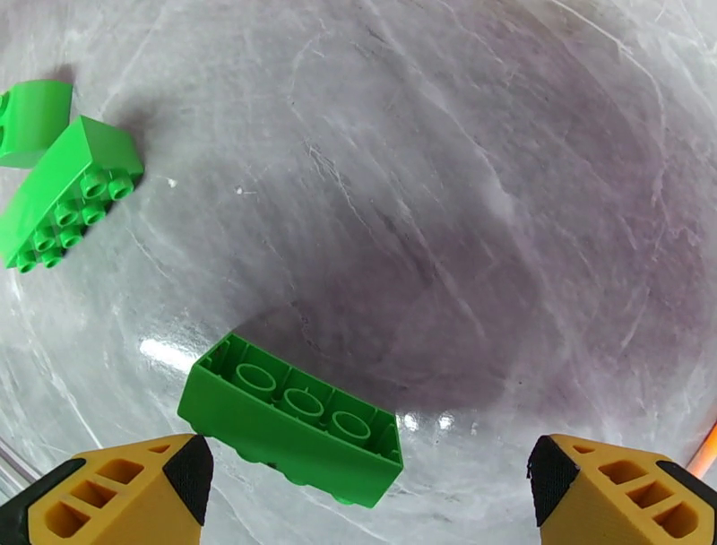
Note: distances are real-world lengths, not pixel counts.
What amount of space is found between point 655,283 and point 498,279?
7.6 centimetres

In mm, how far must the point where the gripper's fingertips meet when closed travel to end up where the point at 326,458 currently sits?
14

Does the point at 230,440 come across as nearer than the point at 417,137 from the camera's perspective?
Yes

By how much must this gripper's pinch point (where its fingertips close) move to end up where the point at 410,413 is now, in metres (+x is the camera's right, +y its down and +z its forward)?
(0.013, -0.001, 0.035)

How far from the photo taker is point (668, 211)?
117 mm

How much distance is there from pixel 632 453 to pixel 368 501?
75 millimetres

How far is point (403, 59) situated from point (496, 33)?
3.7 centimetres

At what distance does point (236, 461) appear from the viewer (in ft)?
0.419

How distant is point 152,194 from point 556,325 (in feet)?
0.492

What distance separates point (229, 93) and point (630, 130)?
15.1 cm

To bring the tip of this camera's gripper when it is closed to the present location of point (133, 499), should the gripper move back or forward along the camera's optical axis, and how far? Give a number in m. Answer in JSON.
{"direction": "back", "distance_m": 0.038}

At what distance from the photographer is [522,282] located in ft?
0.393

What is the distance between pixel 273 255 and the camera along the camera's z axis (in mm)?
118

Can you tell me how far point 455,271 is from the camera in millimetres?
119

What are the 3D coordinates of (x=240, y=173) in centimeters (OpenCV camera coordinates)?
(-4.1, -3.3, 11.4)

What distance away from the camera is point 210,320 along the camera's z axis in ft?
0.394

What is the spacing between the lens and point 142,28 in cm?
10.4

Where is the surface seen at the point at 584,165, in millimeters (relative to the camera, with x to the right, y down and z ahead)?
(78, -40, 115)

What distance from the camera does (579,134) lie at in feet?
0.372

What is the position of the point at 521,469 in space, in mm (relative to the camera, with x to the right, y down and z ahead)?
(63, 79, 130)

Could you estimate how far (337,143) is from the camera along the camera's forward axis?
11.3cm

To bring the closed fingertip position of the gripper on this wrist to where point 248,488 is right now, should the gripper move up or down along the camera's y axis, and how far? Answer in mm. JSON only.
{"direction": "down", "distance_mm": 37}

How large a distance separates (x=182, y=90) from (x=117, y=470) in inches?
4.74

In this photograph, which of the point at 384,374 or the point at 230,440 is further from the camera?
the point at 384,374
